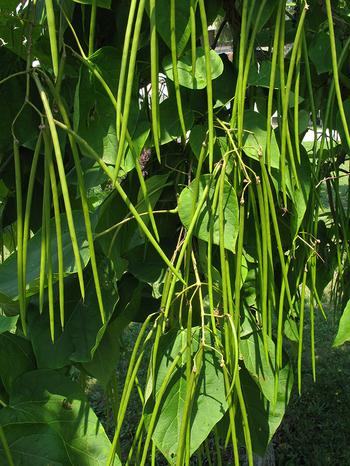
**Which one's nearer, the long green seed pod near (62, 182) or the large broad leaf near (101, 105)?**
The long green seed pod.

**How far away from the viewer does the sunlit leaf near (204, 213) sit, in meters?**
Approx. 1.020 meters.

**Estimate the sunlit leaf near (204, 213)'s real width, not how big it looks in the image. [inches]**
Approx. 3.5 inches.

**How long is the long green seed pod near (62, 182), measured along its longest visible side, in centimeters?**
Approx. 29.7 centimeters.

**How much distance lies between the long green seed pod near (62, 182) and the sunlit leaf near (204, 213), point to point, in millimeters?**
Approx. 279 millimeters.

